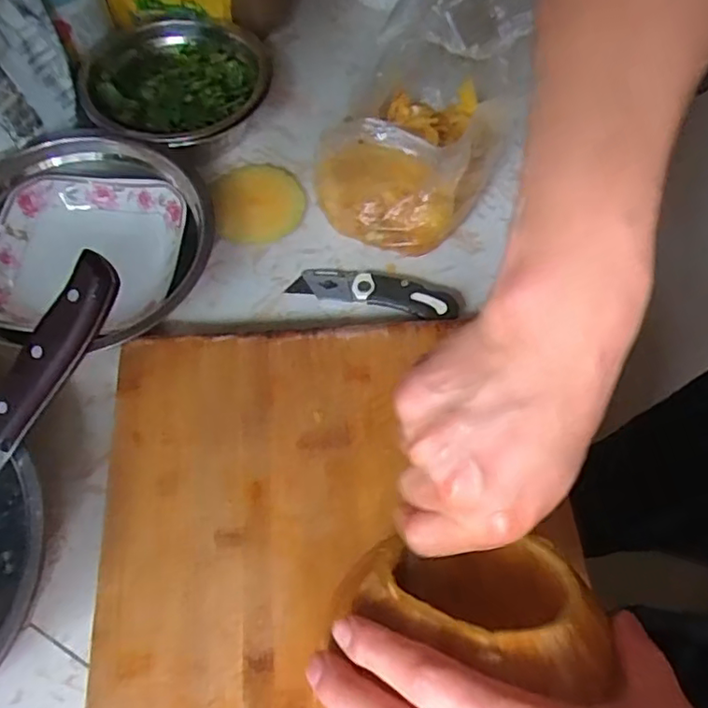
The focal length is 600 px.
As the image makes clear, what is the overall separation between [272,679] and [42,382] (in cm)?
22.2

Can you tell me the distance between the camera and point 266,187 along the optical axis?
1.841 ft

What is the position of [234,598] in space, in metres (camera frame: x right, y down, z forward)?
(-0.076, 0.155, 0.383)

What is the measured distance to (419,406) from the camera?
258mm

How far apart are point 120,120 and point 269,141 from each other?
13.6 cm

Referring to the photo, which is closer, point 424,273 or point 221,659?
point 221,659

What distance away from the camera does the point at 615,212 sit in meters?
0.232

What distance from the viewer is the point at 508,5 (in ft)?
1.440

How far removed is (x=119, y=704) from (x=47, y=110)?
17.71 inches

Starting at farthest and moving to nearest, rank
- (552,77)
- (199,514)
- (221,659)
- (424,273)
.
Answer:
(424,273) > (199,514) > (221,659) > (552,77)

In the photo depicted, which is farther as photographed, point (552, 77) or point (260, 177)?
point (260, 177)

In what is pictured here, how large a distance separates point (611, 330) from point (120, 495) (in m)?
0.327

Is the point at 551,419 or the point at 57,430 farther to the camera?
the point at 57,430

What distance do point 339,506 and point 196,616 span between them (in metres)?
0.112

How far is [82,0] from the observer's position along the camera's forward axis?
521 mm

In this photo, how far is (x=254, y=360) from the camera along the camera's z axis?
1.490 ft

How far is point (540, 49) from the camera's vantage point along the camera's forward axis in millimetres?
239

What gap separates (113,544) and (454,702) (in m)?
0.257

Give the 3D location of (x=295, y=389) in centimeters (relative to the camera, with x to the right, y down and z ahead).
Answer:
(-4.3, 2.7, 44.6)

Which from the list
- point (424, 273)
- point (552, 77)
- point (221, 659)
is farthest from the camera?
point (424, 273)

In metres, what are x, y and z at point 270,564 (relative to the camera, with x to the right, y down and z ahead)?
(-0.055, 0.138, 0.393)

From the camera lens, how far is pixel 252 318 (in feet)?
1.671

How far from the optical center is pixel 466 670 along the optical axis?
225mm
